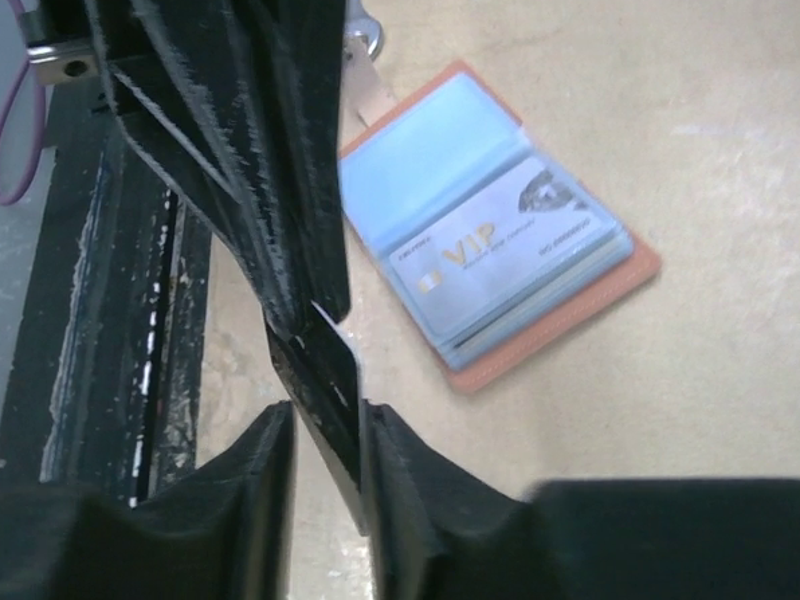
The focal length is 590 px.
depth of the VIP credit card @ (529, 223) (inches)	10.4
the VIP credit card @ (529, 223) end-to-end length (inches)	3.7
